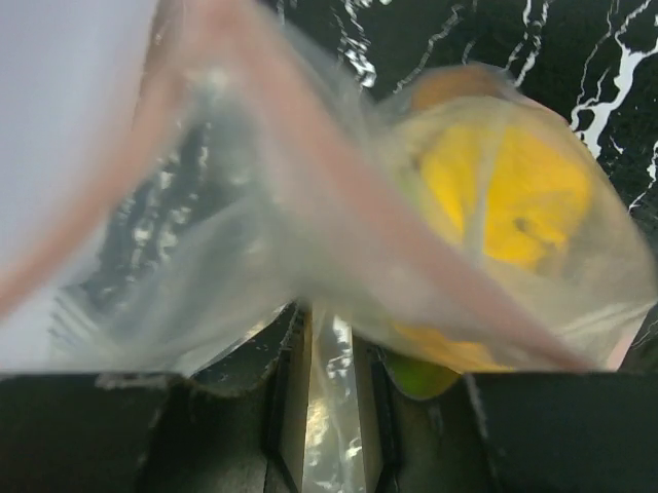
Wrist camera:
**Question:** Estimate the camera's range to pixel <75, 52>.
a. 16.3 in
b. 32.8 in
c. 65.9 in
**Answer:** a. 16.3 in

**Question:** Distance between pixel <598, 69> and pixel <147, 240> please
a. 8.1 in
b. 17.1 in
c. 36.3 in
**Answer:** b. 17.1 in

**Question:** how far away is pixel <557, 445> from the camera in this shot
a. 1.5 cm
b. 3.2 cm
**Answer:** b. 3.2 cm

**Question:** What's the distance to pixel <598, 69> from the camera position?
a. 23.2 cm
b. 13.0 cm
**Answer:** a. 23.2 cm

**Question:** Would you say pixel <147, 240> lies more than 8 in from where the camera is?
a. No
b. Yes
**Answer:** b. Yes

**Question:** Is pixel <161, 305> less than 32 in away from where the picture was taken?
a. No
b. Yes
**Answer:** b. Yes

